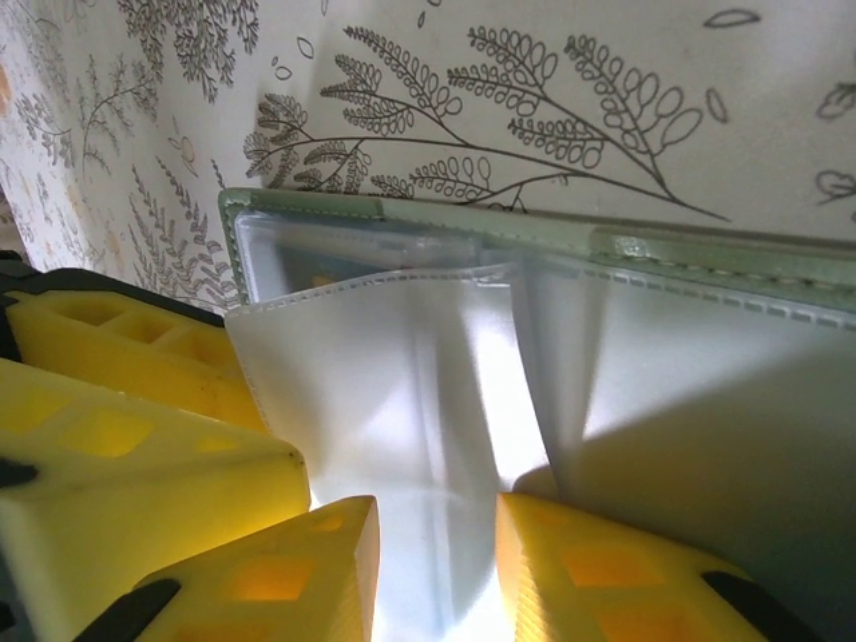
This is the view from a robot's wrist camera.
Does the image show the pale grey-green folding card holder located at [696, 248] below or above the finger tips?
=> above
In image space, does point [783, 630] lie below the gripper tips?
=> yes
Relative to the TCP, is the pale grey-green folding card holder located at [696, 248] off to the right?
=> yes
